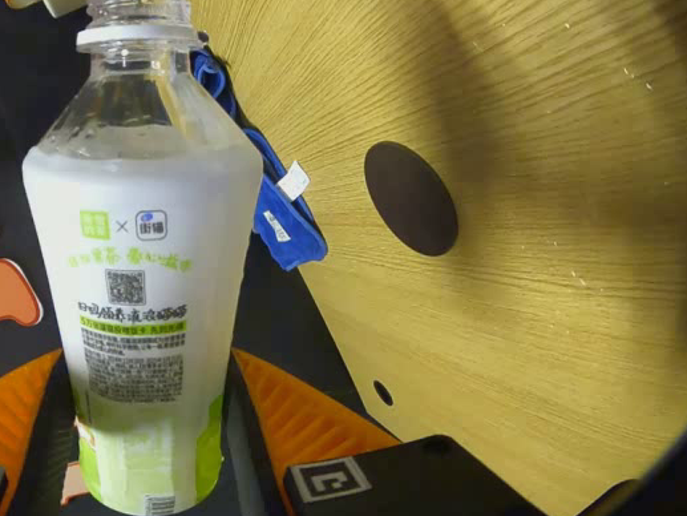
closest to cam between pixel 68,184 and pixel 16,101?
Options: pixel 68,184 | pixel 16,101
pixel 68,184
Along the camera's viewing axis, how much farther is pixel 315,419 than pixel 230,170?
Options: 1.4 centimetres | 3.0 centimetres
3.0 centimetres
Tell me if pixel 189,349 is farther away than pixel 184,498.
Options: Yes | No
No
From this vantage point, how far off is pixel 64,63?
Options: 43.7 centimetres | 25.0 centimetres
43.7 centimetres
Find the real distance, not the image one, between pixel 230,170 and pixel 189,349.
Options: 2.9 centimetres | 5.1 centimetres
5.1 centimetres
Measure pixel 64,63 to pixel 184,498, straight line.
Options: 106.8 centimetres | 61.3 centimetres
61.3 centimetres
